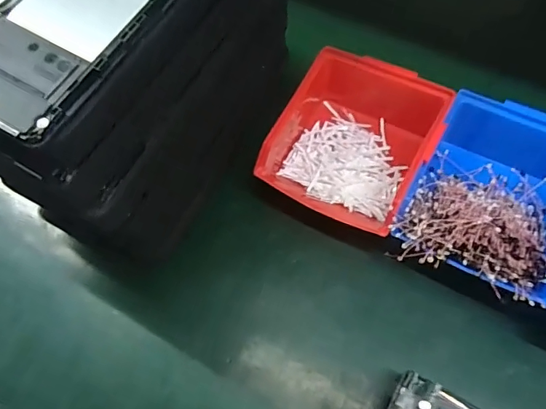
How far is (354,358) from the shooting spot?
337 mm

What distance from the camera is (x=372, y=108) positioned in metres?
0.419

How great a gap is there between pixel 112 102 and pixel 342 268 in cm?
22.7

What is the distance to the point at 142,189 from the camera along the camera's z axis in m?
0.261

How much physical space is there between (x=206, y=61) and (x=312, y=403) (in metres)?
0.246

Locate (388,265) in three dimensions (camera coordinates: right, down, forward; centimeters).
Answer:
(9.2, 4.9, 35.8)

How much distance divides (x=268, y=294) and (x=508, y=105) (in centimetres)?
24.5

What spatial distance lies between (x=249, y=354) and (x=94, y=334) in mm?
126

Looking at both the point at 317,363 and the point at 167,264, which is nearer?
the point at 317,363

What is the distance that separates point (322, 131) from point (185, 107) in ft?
0.606

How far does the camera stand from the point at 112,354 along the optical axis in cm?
34.4

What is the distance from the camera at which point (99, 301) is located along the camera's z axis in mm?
360

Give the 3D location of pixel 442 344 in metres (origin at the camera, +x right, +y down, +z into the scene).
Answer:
(0.129, 0.106, 0.341)

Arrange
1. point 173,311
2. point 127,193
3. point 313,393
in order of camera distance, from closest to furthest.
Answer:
point 127,193 → point 313,393 → point 173,311

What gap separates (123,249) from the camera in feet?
1.223

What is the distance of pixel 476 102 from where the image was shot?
1.196 ft

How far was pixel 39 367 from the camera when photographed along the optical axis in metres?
0.339

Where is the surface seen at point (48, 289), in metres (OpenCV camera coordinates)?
(-0.187, 0.071, 0.361)

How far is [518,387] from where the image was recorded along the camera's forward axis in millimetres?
326

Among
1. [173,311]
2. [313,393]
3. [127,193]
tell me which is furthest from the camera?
[173,311]

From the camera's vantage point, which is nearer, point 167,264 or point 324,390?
point 324,390

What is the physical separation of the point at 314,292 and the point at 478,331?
0.129 m
